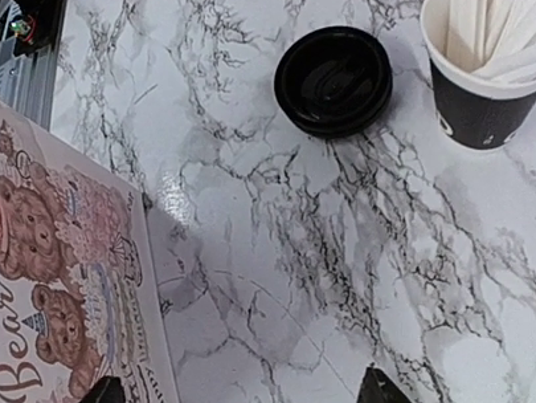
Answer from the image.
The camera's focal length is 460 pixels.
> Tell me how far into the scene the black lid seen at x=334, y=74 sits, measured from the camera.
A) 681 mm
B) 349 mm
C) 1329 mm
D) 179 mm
B) 349 mm
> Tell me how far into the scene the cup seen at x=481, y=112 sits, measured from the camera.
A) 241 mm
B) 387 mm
A) 241 mm
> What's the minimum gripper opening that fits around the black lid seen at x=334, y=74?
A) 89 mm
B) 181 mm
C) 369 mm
A) 89 mm
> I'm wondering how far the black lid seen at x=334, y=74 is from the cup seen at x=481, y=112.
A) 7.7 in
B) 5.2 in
B) 5.2 in
